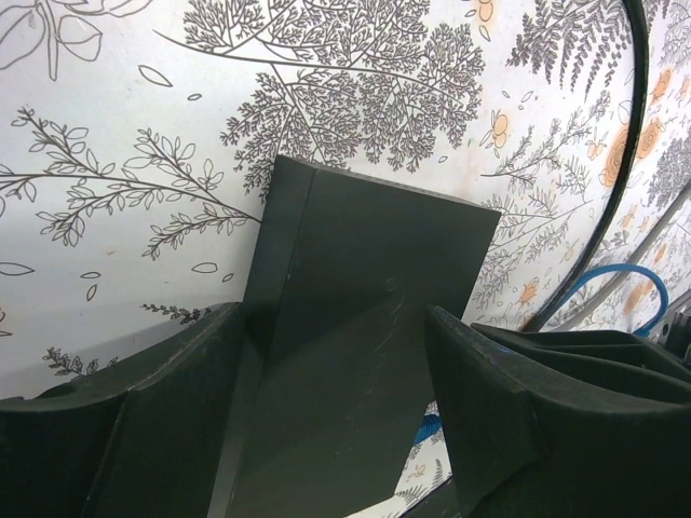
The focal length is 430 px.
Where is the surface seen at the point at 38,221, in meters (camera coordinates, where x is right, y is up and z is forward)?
(-0.077, 0.011, 0.108)

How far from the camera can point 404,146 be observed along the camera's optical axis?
0.567ft

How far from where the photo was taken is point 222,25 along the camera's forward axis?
11.6 centimetres

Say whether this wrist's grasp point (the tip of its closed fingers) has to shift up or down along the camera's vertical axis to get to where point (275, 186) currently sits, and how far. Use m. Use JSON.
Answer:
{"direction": "up", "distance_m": 0.043}

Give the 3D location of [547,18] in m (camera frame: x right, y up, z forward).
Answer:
(0.098, 0.114, 0.195)

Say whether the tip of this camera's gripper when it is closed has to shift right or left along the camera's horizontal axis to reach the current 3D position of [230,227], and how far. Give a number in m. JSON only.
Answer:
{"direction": "left", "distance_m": 0.034}

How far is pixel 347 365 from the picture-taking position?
0.522 feet

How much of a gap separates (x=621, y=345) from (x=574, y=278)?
0.438ft

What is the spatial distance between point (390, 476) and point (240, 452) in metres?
0.096

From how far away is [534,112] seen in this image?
0.217 meters

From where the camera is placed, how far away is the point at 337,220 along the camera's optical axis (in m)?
0.133

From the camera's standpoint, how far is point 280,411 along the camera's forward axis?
0.148 m

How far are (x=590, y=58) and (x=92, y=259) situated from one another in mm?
260

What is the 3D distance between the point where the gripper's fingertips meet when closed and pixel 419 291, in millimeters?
40

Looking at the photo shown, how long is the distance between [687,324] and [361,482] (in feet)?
0.554

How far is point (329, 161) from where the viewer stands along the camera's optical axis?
0.154m

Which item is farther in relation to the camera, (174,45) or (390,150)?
(390,150)

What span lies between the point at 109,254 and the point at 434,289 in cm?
11.8

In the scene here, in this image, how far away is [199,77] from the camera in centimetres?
11.8

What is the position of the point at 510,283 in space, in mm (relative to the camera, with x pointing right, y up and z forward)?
(110, -13, 270)

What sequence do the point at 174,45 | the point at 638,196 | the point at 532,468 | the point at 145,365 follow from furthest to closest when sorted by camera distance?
the point at 638,196, the point at 174,45, the point at 145,365, the point at 532,468

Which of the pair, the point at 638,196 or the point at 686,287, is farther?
the point at 686,287

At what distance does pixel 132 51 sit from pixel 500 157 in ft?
0.566

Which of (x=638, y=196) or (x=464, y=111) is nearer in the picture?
(x=464, y=111)

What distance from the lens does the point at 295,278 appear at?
0.431 ft

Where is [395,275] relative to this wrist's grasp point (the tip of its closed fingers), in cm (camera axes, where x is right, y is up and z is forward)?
(2.3, 1.3, 0.7)

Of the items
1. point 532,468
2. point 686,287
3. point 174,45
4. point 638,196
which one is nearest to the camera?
point 532,468
